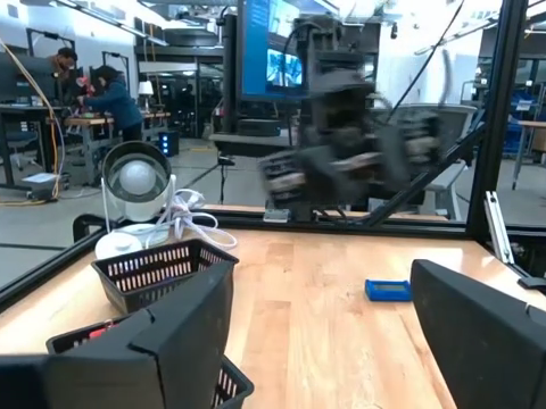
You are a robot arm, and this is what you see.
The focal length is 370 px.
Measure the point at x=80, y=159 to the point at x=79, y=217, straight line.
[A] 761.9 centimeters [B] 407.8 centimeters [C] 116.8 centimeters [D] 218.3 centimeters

[B] 407.8 centimeters

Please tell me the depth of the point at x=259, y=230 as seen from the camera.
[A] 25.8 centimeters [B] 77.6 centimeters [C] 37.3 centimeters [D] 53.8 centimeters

[B] 77.6 centimeters

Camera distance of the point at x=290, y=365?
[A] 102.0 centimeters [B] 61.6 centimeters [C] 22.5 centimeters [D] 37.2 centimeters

[D] 37.2 centimeters

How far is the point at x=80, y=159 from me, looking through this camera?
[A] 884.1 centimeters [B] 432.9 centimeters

[B] 432.9 centimeters

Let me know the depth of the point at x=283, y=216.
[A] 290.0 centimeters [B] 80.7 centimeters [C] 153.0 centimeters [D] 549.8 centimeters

[B] 80.7 centimeters

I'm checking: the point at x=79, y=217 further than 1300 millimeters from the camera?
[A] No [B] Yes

[A] No

